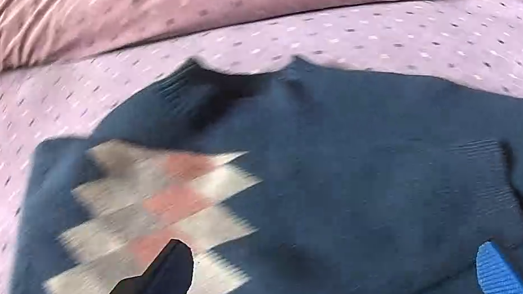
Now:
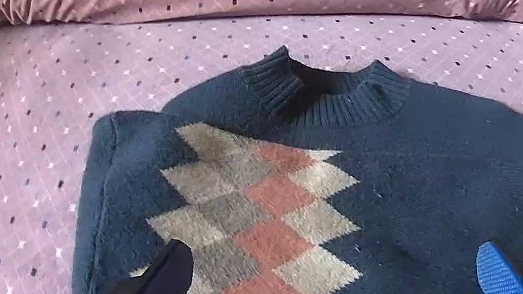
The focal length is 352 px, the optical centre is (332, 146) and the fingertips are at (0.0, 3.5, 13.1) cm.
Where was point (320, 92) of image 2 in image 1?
[236, 96]
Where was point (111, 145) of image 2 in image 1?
[41, 171]
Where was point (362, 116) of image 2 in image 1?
[277, 114]
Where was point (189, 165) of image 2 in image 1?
[95, 182]
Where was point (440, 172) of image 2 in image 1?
[356, 163]
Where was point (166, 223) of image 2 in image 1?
[73, 236]
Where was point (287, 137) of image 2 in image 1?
[199, 144]
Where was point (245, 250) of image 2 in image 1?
[139, 258]
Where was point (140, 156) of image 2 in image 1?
[57, 179]
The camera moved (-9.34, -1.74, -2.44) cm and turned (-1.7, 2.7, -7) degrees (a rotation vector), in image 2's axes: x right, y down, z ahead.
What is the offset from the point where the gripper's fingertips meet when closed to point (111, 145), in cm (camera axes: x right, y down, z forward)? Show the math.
Same point in image 1: (41, 171)
Lens distortion: too large to triangulate
Depth by eye ≈ 25.5 cm
Right of the camera ≈ -18.7 cm
Down from the camera ≈ -0.1 cm
From the fingertips = (right, down, depth) - fingertips = (-18.7, -0.1, 25.5) - (0.0, 3.5, 13.1) = (-18.7, -3.6, 12.4) cm
Between the fingers? no
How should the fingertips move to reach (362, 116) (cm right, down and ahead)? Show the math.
Same point in image 1: (277, 114)
Lens distortion: small
Without the rotation = (277, 114) rotated by (1.7, -2.7, 7) degrees = (265, 96)
Parallax in x = 265 - 362 = -97 px
Pixels from centre = 265 - 332 = -67 px
Depth = (focal length · move right - pixels from centre · move ahead) / parallax = (352 · (-9.34) - (-67) · (-2.44)) / (-97) = (-3287.68 - 163.48) / (-97) = -3451.16 / (-97) = 35.6 cm
Right of the camera = (x - centre x) · depth / focal length = (362 - 332) · 35.6 / 352 = 3.0 cm
Down from the camera = (y - centre y) · depth / focal length = (116 - 146) · 35.6 / 352 = -3.0 cm
From the fingertips = (right, down, depth) - fingertips = (3.0, -3.0, 35.6) - (0.0, 3.5, 13.1) = (3.0, -6.5, 22.5) cm
Between the fingers? no
